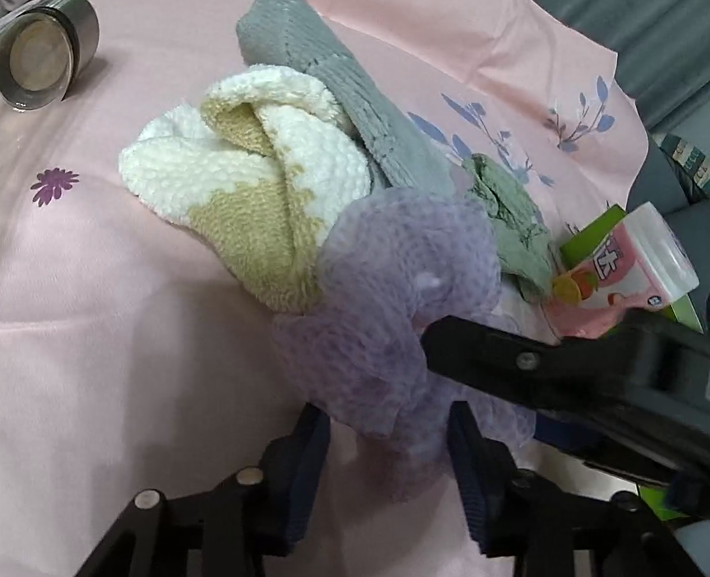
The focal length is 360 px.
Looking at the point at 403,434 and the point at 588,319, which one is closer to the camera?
the point at 403,434

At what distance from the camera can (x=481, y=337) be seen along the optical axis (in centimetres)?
9.0

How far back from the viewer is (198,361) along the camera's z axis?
0.347 feet

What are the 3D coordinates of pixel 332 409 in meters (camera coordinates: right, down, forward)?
(-0.007, 0.034, 0.097)

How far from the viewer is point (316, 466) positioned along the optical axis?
0.089 metres

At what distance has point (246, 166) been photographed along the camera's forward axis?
119 mm

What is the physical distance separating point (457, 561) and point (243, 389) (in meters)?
0.102

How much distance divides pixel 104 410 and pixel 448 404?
0.108 m

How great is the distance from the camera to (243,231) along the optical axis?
0.351 feet

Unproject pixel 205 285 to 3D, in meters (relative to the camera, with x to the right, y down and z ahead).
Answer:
(-0.054, -0.002, 0.120)

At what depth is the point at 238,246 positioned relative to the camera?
0.354 feet

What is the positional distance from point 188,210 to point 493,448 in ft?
0.390

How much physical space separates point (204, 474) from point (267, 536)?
0.125 ft

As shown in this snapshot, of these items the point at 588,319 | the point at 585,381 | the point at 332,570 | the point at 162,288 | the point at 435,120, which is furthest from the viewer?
the point at 435,120

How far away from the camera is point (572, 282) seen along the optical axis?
0.203m

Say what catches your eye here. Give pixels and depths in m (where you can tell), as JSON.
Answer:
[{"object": "pink bedsheet", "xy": [102, 406], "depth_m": 0.083}, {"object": "green box", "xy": [596, 225], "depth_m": 0.238}, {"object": "green scrunchie", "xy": [509, 220], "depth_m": 0.190}, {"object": "pink plastic jar", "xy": [625, 272], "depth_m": 0.163}, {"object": "purple mesh scrunchie", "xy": [393, 313]}, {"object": "grey cloth", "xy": [369, 109], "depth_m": 0.114}]

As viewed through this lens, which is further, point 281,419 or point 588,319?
point 588,319

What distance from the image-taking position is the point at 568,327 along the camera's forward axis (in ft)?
0.669
